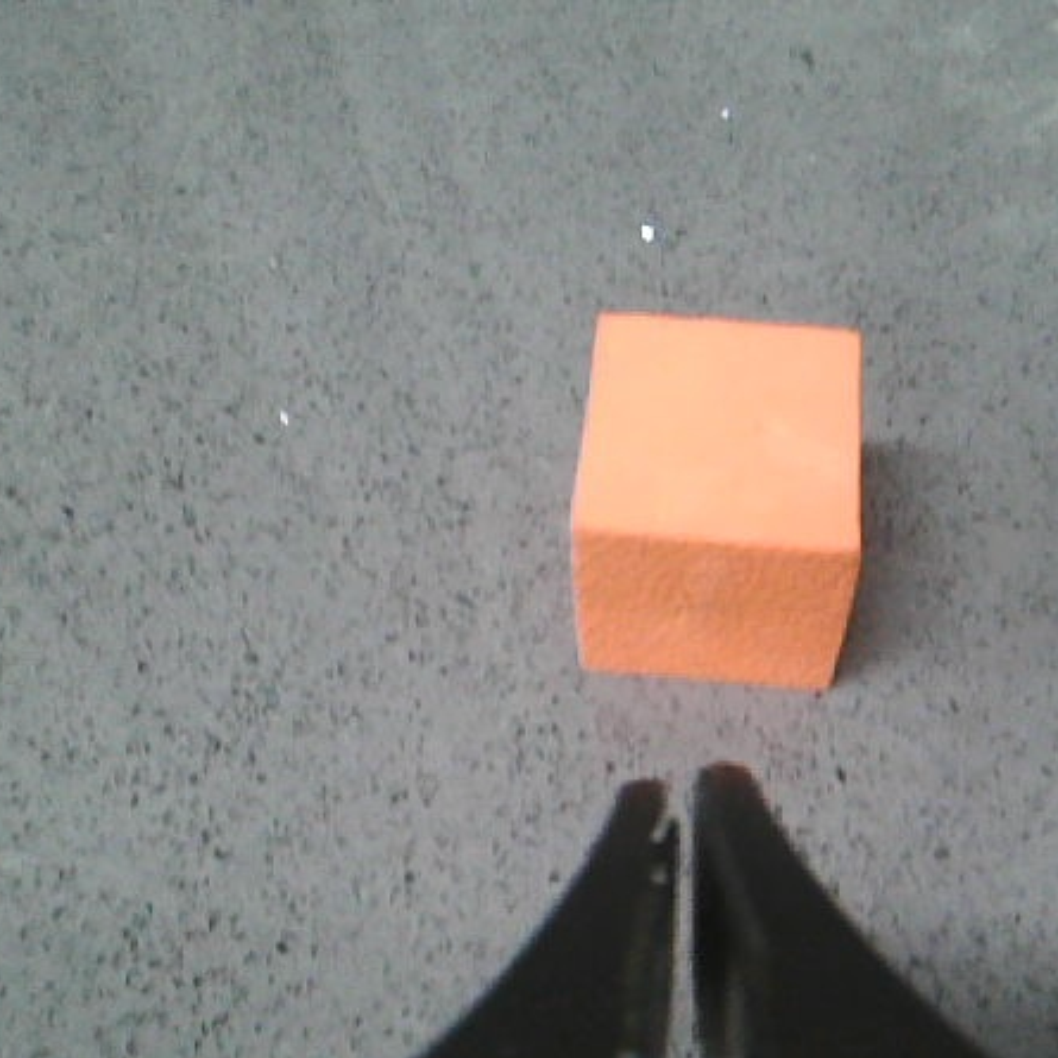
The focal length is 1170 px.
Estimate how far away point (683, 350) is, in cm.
25.7
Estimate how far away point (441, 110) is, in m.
0.408
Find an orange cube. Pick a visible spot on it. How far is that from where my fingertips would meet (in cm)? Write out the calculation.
Where the fingertips would meet: pixel (709, 864), depth ≈ 11.7 cm
Orange cube: pixel (716, 509), depth ≈ 23.2 cm
Forward = object depth − fingertip depth = 23.2 − 11.7 = 11.5 cm
Right of the fingertips ≈ 0.5 cm
Down from the fingertips ≈ -3.9 cm
Distance = √(forward² + right² + down²) = √(11.5² + 0.5² + (-3.9)²) = 12.2 cm
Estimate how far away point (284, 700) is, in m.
0.271
